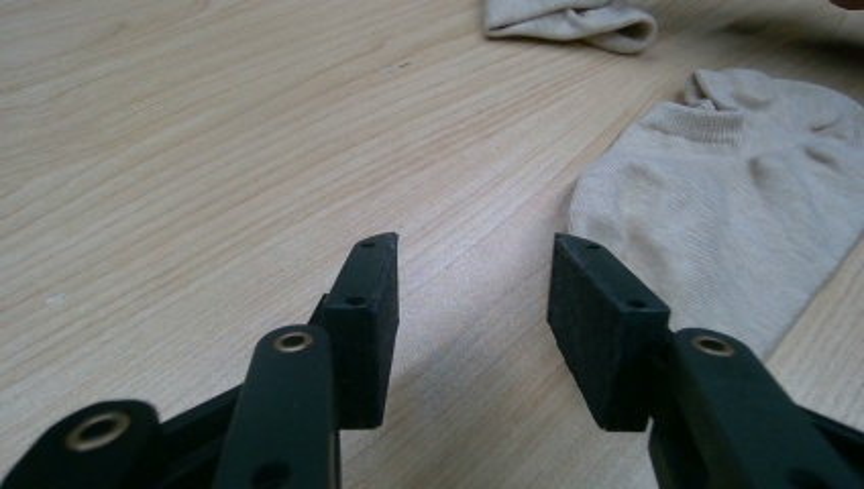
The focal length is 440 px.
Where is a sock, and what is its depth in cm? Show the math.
Position in the image: (718, 198)
Edge pixels: (653, 108), (828, 276)
Apparent size = sqrt((828 - 653)^2 + (276 - 108)^2) = 243 px
Actual size: about 8.5 cm
Distance from the camera = focal length * actual size / apparent size = 440 * 8.5 / 243 = 15.4 cm
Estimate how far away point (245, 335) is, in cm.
12.8
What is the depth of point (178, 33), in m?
0.222
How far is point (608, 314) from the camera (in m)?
0.074
